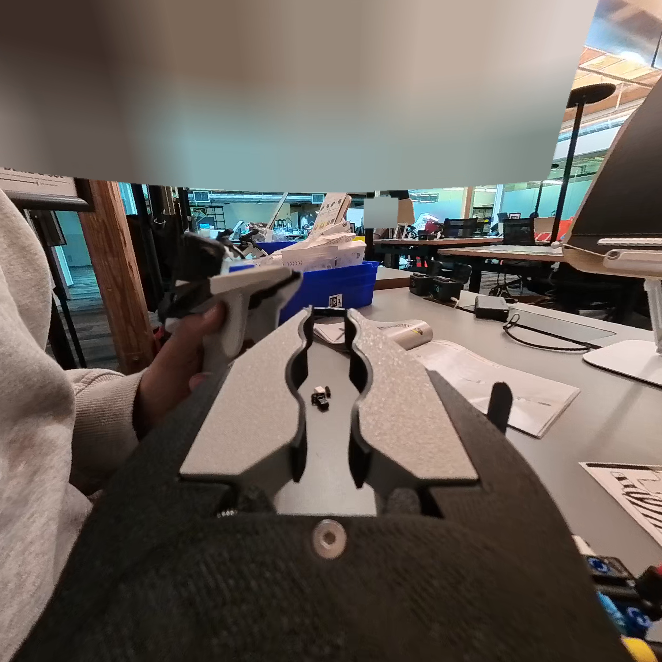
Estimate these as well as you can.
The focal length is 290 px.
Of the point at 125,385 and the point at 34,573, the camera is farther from the point at 125,385.
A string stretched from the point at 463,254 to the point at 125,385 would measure two thousand two hundred ninety-nine millimetres.
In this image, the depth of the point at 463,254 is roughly two thousand one hundred fifty-two millimetres.
